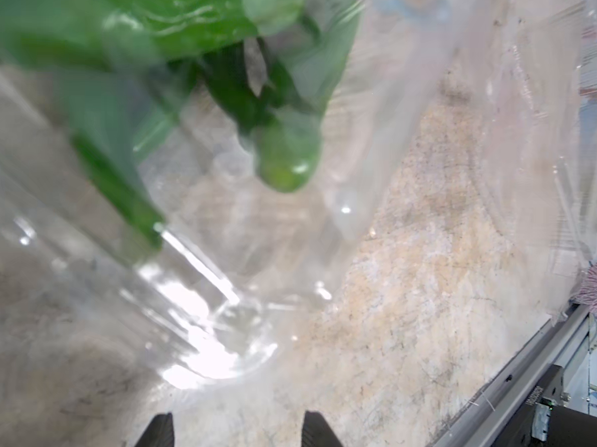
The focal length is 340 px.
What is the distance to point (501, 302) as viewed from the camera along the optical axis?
1.133 feet

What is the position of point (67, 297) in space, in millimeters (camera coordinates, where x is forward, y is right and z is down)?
(87, -68, 20)

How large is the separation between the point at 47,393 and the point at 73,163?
6.3 cm

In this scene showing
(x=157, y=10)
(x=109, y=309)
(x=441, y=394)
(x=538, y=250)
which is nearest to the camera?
(x=157, y=10)

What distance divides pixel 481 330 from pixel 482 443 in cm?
9.5

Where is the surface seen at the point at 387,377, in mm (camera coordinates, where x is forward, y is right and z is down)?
(209, 51, 87)

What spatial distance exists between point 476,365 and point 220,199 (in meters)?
0.278

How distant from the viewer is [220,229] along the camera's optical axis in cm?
12.5

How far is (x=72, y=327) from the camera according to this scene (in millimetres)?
88

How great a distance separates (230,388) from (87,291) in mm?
67

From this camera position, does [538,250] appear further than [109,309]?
Yes

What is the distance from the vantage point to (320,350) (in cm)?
16.6

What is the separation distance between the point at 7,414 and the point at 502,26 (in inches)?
16.22

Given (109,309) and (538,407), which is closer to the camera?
(109,309)

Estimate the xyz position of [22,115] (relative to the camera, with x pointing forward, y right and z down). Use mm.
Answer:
(80, -74, -27)

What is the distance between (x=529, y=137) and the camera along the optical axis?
39.1 cm

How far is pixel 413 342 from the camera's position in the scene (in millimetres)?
231

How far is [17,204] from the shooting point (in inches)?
3.12

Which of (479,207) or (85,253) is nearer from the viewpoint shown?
(85,253)

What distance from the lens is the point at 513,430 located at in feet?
1.155

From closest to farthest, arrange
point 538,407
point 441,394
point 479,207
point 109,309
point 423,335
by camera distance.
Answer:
point 109,309
point 423,335
point 441,394
point 479,207
point 538,407

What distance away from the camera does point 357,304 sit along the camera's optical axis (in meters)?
0.188

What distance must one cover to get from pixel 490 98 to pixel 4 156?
1.120 ft
